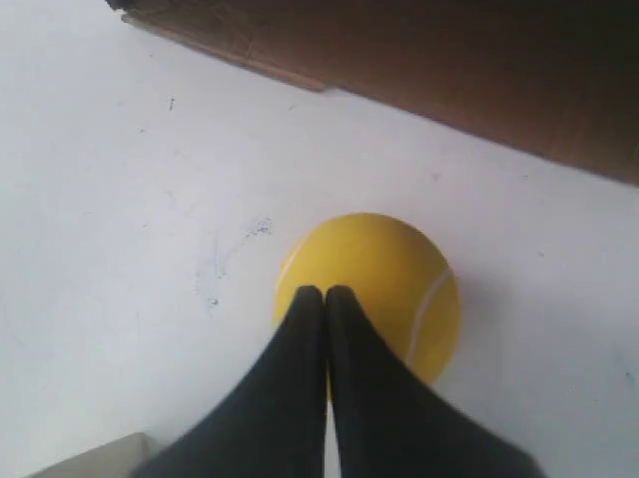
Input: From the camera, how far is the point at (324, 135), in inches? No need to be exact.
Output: About 8in.
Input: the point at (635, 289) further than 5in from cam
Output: Yes.
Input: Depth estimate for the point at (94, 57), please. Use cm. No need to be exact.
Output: About 23cm.
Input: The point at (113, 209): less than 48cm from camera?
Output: Yes.
